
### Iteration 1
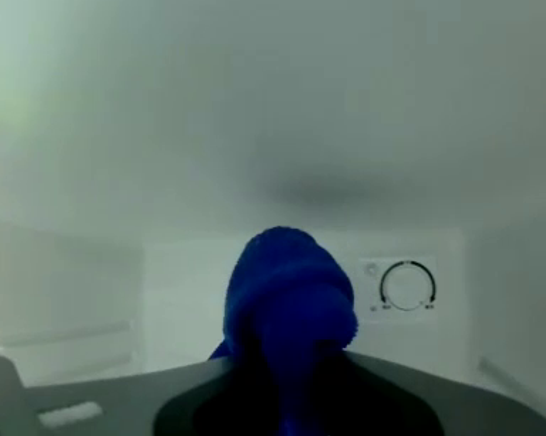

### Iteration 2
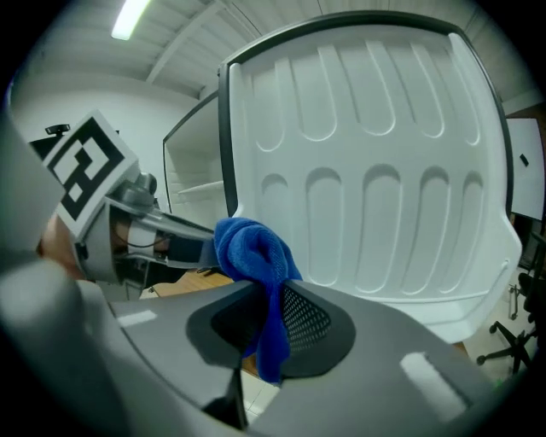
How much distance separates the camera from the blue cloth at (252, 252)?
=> That's 9.4 cm.
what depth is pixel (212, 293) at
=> 7.0 cm or so.
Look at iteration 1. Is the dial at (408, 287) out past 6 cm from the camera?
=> Yep
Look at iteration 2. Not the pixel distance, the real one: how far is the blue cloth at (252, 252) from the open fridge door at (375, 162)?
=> 13.9 cm
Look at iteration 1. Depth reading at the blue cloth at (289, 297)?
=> It's about 7.6 cm away.
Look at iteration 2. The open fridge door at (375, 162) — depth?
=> The open fridge door at (375, 162) sits about 10.1 cm away.
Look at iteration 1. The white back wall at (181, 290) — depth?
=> 23.3 cm.
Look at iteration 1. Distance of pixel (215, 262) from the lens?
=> 22.2 cm.
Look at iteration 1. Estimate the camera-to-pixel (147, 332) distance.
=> Roughly 23.7 cm.
